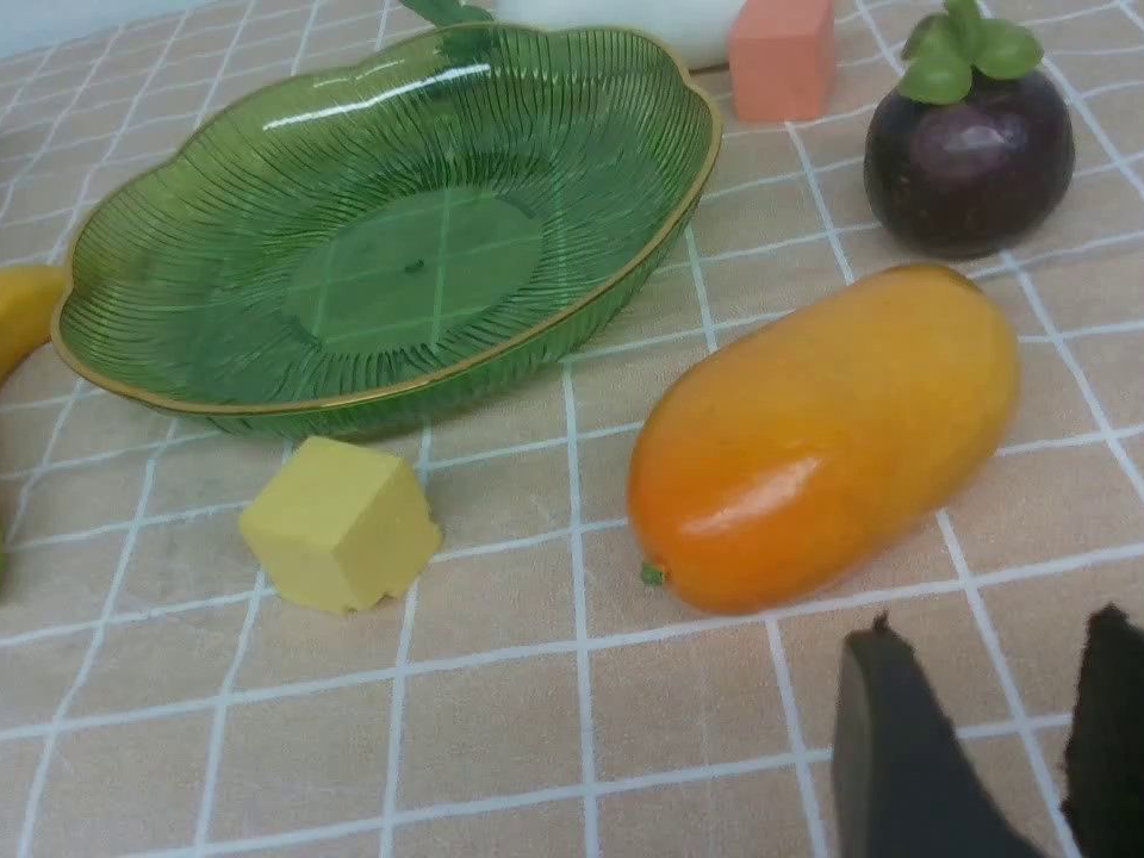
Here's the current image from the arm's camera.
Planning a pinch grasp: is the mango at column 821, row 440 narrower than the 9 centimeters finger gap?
Yes
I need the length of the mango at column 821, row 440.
10.8 centimeters
